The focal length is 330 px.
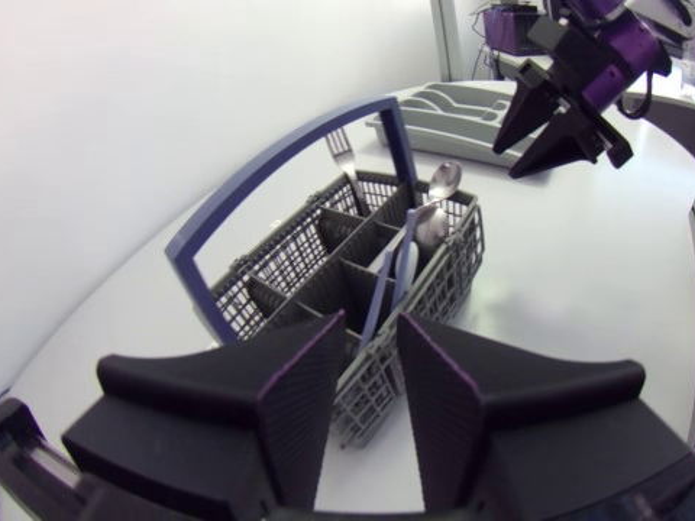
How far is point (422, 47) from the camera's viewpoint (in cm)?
109.5

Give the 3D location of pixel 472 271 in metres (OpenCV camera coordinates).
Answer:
(0.124, 0.012, 0.310)

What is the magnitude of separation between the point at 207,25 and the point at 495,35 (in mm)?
1178

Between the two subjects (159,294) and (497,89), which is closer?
(159,294)

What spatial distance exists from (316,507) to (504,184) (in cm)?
48.5

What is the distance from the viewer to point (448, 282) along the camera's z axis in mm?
260

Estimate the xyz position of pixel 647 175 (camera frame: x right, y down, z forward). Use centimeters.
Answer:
(52.3, -13.8, 38.0)

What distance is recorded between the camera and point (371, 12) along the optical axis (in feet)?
2.763

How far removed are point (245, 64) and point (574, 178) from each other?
723 millimetres

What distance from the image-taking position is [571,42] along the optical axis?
0.525ft

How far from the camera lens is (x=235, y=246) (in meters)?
0.507

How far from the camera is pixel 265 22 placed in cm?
62.5

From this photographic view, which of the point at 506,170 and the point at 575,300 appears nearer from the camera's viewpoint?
the point at 575,300

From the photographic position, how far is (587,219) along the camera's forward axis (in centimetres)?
36.0

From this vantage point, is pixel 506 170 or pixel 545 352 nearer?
pixel 545 352

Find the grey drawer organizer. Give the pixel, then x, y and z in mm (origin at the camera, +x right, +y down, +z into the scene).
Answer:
[446,119], at (188, -270, 568)

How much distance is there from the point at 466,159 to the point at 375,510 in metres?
0.531

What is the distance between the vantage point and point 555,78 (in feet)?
0.689
